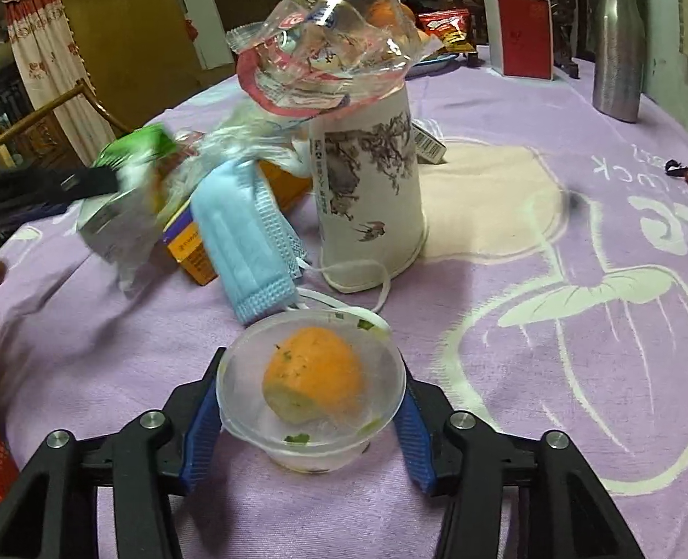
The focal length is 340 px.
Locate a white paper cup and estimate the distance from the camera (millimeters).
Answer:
(368, 205), 131 millimeters

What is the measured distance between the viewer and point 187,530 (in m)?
0.081

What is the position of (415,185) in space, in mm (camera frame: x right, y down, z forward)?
(32, -41, 144)

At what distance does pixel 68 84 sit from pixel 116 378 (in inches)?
79.08

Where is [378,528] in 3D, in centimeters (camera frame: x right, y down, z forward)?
(1.2, 7.4, 8.0)

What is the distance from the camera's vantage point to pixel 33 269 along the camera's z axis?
0.228 m

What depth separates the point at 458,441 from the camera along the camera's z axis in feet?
0.240

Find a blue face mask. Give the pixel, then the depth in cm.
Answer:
[247,248], 13.4 cm

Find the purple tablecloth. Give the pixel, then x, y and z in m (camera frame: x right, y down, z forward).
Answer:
[499,391], at (0.057, 0.040, 0.109)

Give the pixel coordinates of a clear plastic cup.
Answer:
[308, 454]

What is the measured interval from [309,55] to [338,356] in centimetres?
9.3

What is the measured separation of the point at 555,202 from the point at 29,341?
369mm

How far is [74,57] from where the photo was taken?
1.092m

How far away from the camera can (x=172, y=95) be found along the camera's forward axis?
6.370ft

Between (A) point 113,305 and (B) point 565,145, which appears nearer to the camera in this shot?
(A) point 113,305

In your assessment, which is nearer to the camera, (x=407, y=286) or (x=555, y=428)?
(x=555, y=428)

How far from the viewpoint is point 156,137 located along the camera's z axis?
156 mm

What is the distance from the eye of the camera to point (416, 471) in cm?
7.9

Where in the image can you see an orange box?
(193, 254)

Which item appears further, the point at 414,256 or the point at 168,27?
the point at 168,27

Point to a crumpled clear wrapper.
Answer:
(324, 46)

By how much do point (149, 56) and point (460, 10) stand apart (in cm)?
219.1

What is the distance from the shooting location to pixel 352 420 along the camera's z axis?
9.3 centimetres
